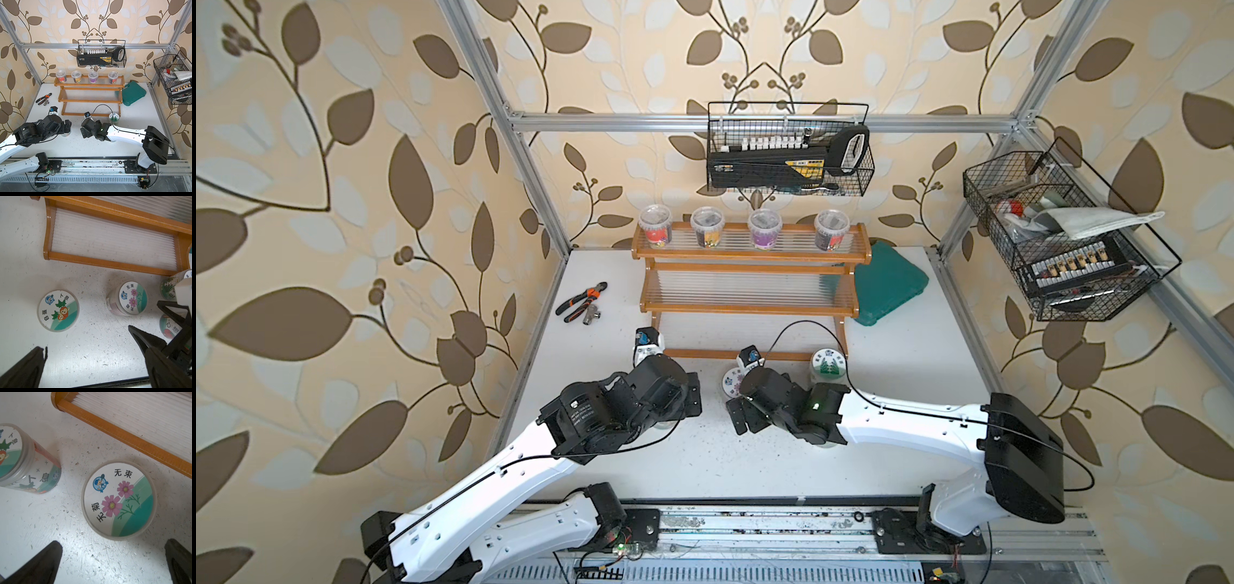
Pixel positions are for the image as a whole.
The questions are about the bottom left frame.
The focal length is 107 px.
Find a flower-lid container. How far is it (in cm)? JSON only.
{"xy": [118, 498], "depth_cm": 11.7}
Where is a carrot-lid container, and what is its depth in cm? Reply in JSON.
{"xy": [0, 456], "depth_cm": 14.1}
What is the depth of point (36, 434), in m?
0.252
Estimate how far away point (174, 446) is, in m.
0.219
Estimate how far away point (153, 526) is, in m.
0.188
